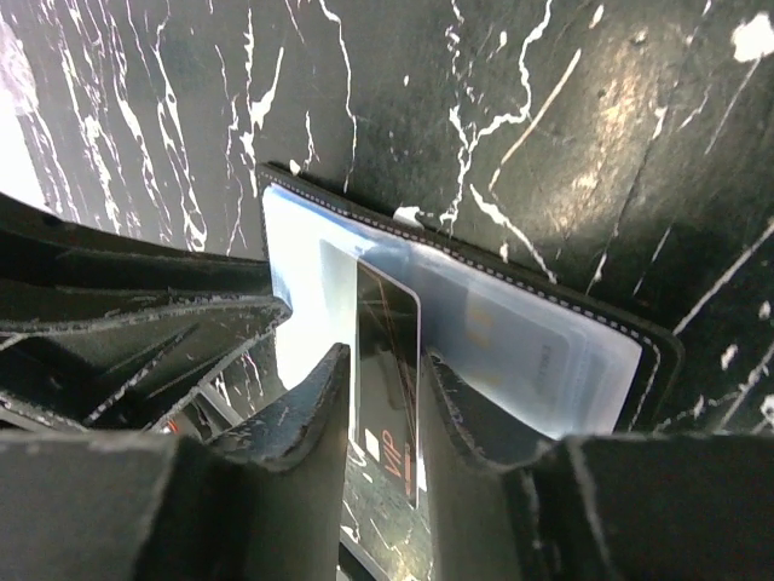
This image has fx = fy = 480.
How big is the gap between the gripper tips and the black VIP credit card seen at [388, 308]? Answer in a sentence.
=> The Euclidean distance from the gripper fingertips to the black VIP credit card seen at [388, 308] is 1.6 cm.
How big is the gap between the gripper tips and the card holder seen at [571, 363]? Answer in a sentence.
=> The Euclidean distance from the gripper fingertips to the card holder seen at [571, 363] is 5.7 cm.
